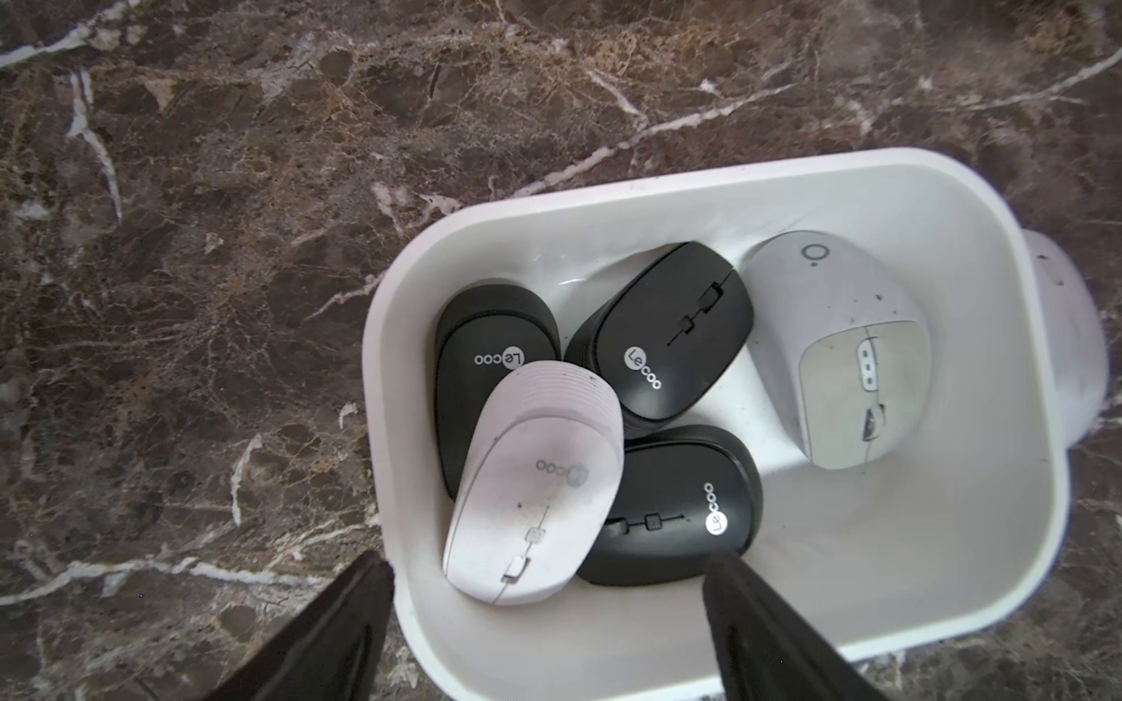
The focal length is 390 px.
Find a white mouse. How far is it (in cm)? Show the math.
Pixel: (543, 465)
Opposite edges: (505, 604), (572, 365)
Apparent size = √((572 − 505)² + (604 − 365)²) = 248 px
Physical size ≈ 9.4 cm
Distance = focal length × physical size ÷ apparent size = 390 × 9.4 ÷ 248 = 14.8 cm
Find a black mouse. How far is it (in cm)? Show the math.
Pixel: (660, 342)
Opposite edges: (624, 287), (709, 387)
Apparent size = √((709 − 624)² + (387 − 287)²) = 131 px
Physical size ≈ 5.5 cm
Distance = focal length × physical size ÷ apparent size = 390 × 5.5 ÷ 131 = 16.4 cm
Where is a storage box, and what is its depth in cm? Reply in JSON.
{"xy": [909, 546], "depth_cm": 17.3}
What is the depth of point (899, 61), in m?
0.213
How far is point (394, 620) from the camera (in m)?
0.188
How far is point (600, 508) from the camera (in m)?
0.146
